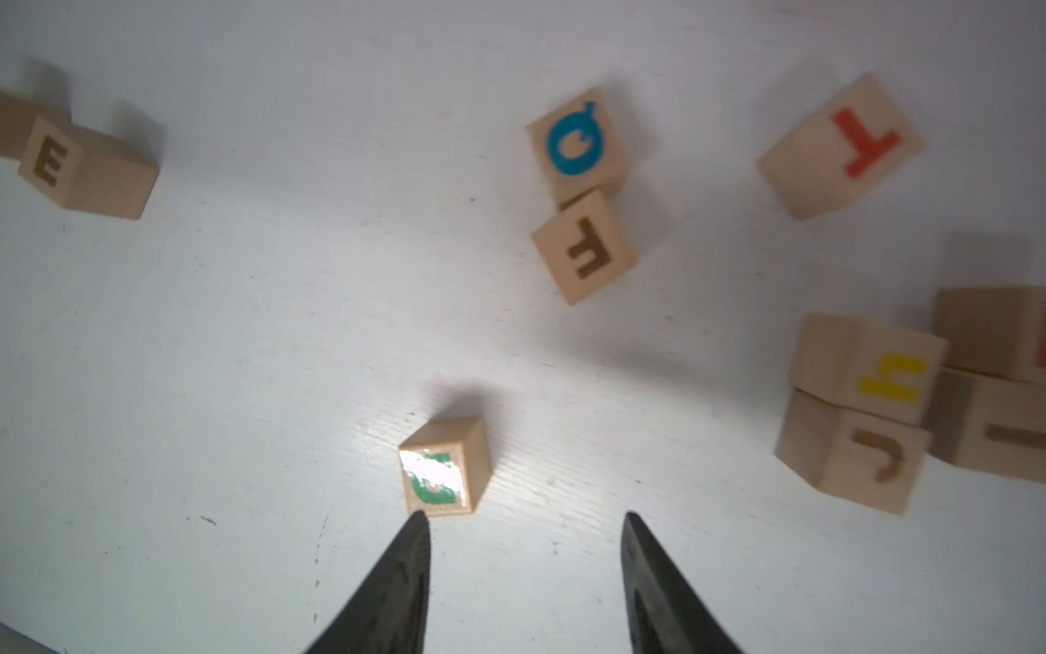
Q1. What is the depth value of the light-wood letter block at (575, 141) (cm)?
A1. about 13.4 centimetres

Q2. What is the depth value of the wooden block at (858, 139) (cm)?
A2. about 12.2 centimetres

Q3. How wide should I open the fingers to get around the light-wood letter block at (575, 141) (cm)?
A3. about 3.0 centimetres

